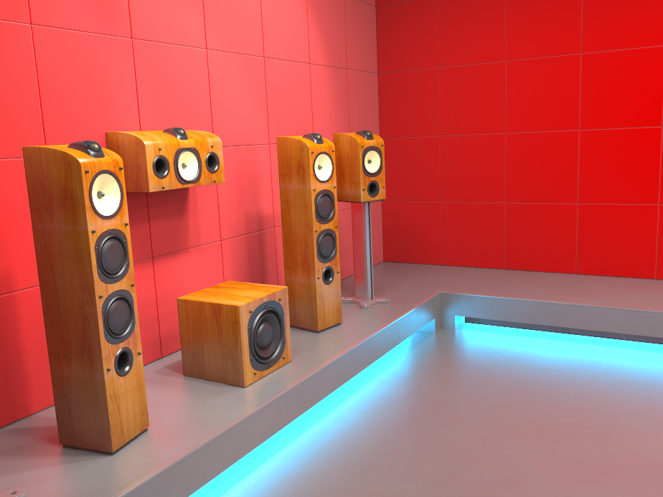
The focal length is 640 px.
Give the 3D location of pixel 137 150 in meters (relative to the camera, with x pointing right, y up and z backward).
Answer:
(-0.81, 0.41, -2.67)

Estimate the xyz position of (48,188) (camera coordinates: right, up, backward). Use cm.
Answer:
(-91, 19, -204)

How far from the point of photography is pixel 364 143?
12.1ft

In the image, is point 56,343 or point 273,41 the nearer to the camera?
point 56,343

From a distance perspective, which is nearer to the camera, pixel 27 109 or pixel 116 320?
pixel 116 320

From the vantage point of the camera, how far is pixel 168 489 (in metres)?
2.07

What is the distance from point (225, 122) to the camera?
343 cm

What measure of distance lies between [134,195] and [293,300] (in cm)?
103

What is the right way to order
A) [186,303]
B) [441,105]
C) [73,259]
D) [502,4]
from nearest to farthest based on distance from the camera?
1. [73,259]
2. [186,303]
3. [502,4]
4. [441,105]

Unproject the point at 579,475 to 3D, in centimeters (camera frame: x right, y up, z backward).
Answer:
(92, -84, -236)

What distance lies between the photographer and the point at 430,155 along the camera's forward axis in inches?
191

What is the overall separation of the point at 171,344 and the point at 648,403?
7.49 ft

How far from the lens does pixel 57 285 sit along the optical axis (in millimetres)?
2103

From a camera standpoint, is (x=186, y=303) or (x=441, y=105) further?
(x=441, y=105)

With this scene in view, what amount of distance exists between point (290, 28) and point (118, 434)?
8.83ft

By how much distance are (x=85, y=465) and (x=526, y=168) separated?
3.51 meters

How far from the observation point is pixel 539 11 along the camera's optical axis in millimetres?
4302

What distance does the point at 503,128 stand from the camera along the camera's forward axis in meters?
4.56

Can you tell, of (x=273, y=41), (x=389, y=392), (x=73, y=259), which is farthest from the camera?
(x=273, y=41)

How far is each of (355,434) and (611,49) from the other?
3029 millimetres

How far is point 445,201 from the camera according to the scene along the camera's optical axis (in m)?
4.87

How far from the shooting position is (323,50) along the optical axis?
14.0 ft

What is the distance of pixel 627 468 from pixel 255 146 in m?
2.46
